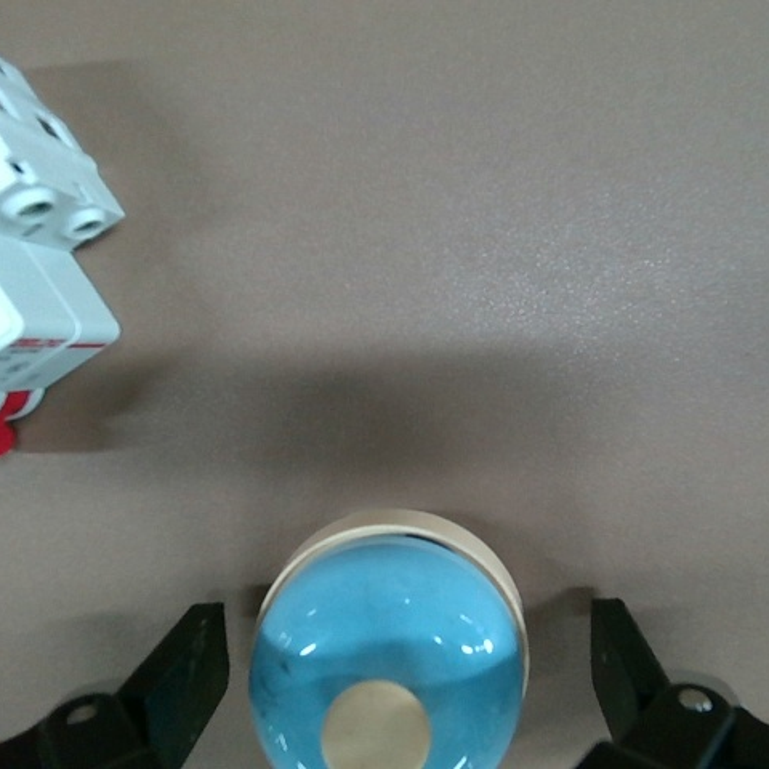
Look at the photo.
Point the gripper at the white breaker: going by the camera picture, up or down?
Up.
sideways offset the white breaker vs gripper
[meters]
Left 0.071 metres.
